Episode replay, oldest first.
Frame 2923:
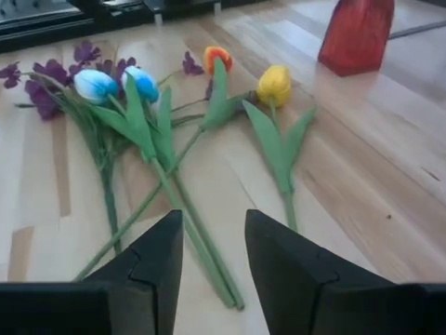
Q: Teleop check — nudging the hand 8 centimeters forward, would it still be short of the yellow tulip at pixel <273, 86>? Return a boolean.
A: True
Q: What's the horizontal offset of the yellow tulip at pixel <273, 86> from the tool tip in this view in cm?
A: 7 to the right
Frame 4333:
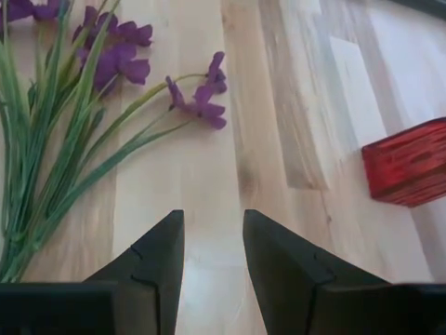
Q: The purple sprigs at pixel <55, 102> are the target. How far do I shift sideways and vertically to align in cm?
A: 9 to the left, 3 up
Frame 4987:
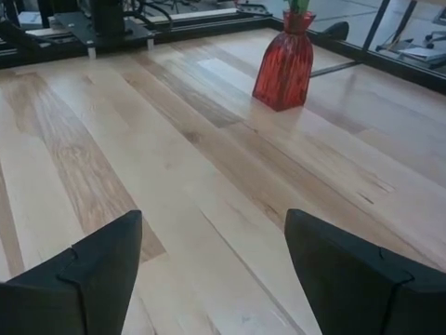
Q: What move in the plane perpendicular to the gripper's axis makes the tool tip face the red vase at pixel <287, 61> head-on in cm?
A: 11 to the right, 5 up
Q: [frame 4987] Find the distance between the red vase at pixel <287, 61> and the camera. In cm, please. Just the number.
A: 36
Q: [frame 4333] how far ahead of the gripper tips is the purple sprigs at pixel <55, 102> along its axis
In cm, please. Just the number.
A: 10
